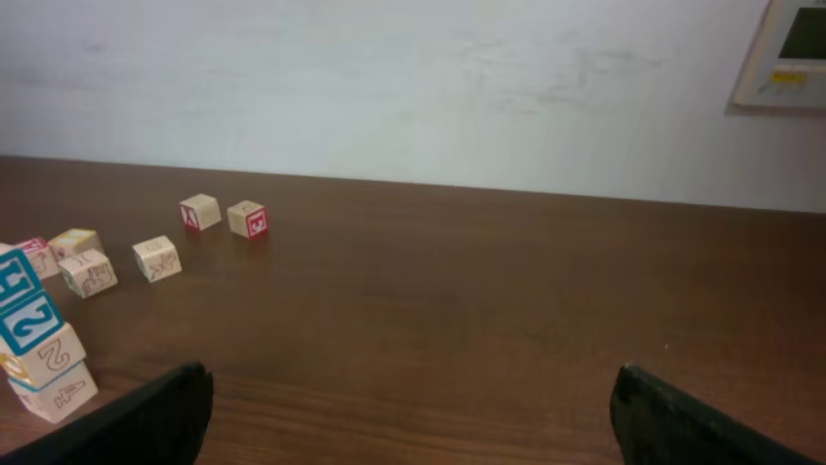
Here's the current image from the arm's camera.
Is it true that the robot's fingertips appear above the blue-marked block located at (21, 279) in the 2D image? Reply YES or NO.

NO

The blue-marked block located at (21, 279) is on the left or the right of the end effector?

left

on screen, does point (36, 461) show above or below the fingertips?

below

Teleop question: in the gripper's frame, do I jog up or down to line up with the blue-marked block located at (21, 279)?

down

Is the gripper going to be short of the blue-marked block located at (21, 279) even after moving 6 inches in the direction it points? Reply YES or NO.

NO

